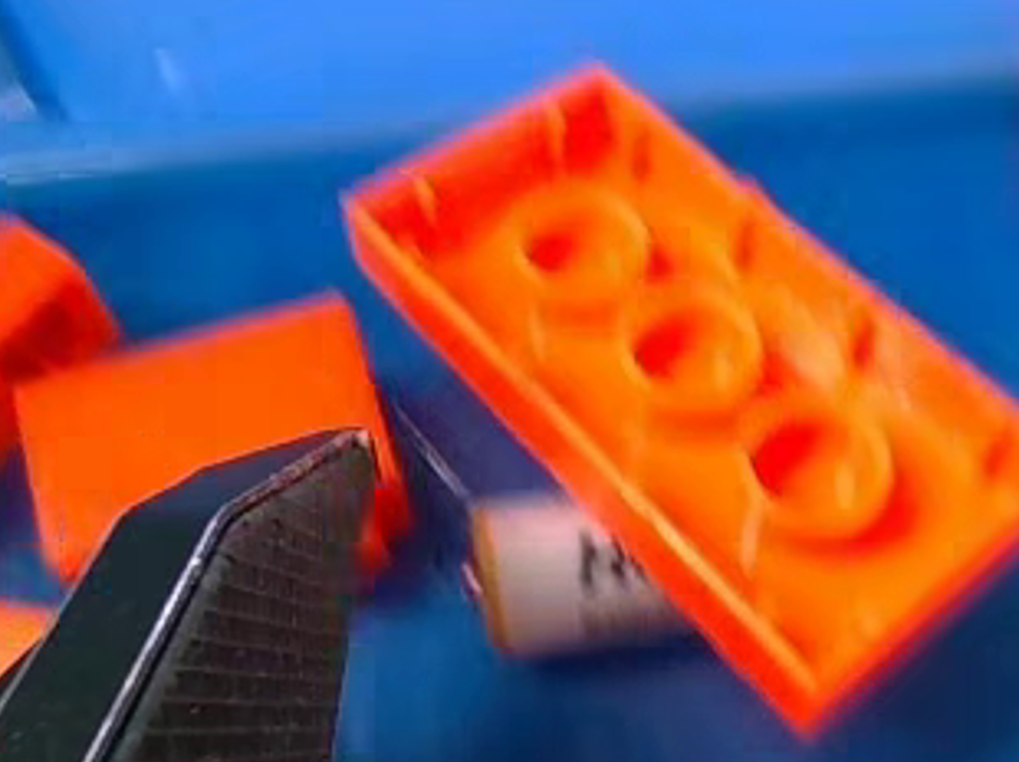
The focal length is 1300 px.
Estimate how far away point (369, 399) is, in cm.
12.4
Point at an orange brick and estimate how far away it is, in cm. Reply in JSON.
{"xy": [816, 481], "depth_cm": 11.5}
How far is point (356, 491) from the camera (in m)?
0.101
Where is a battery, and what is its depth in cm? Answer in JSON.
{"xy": [560, 589], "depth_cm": 11.9}
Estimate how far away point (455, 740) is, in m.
0.120
